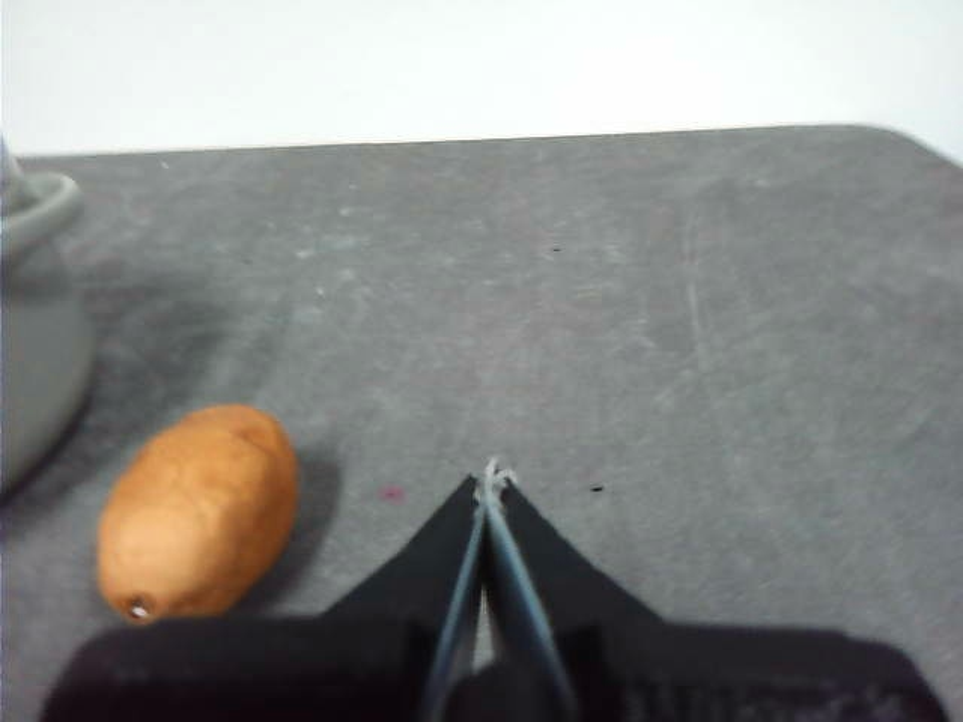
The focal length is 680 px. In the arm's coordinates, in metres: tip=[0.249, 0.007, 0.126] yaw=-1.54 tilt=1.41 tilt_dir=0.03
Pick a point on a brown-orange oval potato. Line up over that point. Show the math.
Brown-orange oval potato: pixel (199, 515)
Going straight down, the gripper lands: below the image
Error right in the image ≈ -0.097 m
Error up in the image ≈ 0.063 m
Image right, in the arm's axes = (cos(yaw), sin(yaw)) = (cos(-1.54), sin(-1.54)) = (0.031, -1.000)
Image up, in the arm's axes = (-sin(yaw), cos(yaw)) = (1.000, 0.031)
Move = error right × image right + error up × image up = -0.097 × (0.031, -1.000) + 0.063 × (1.000, 0.031) = (0.060, 0.099) m
Goal = tip + move = (0.249, 0.007) + (0.060, 0.099) = (0.309, 0.106) m
Distance to move = √(0.060² + 0.099²) = 0.116 m
Lined up to begin with (within 0.02 m)? 0.116 ≥ 0.02, so no
